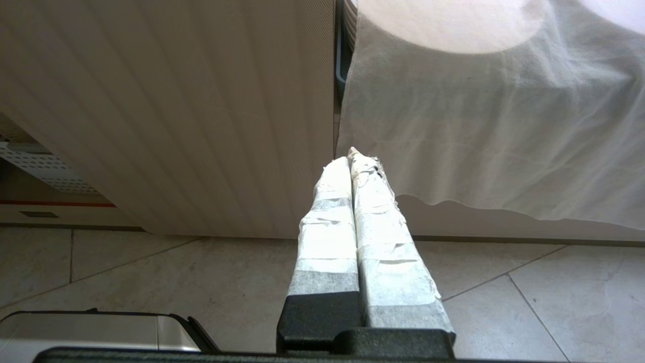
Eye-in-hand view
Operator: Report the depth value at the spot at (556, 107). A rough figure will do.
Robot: Estimated at 15 in.
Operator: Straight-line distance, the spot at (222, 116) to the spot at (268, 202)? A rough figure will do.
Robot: That's roughly 9 in.
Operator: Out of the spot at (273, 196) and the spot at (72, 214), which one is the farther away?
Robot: Farther: the spot at (72, 214)
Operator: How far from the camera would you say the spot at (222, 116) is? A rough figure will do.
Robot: The camera is 15 in from the spot at (222, 116).
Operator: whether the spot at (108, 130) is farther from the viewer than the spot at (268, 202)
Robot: No.
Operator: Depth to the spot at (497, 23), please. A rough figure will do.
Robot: Close to 15 in.
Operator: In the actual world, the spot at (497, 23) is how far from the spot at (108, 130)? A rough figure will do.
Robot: About 19 in, straight-line.
